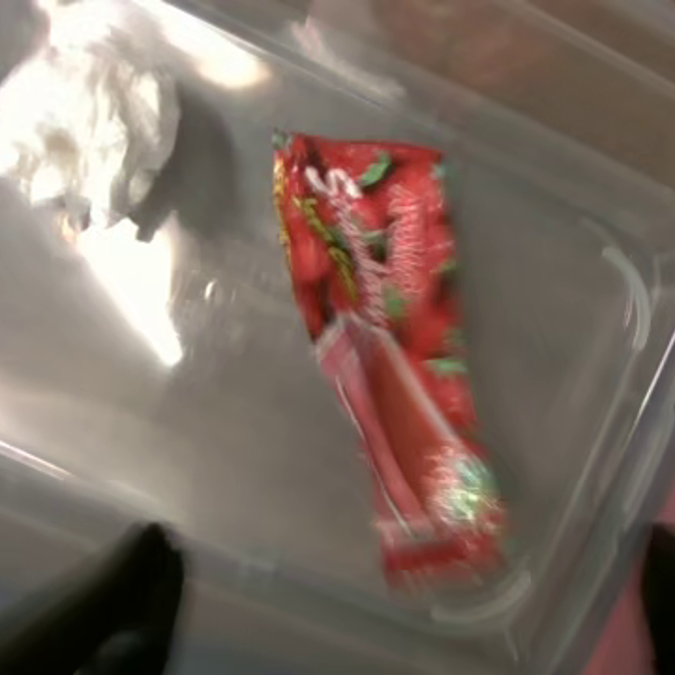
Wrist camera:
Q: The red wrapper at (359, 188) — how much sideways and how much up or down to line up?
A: Left: 0.017m and up: 0.028m
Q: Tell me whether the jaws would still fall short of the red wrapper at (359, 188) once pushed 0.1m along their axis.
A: Yes
